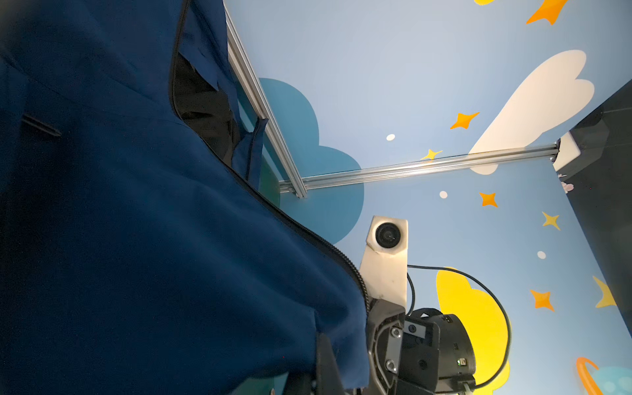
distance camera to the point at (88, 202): 11.8cm
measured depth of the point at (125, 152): 14.1cm
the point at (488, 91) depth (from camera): 51.5cm
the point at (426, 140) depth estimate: 65.9cm
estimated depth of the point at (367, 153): 71.0cm
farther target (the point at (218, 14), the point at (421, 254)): The point at (421, 254)
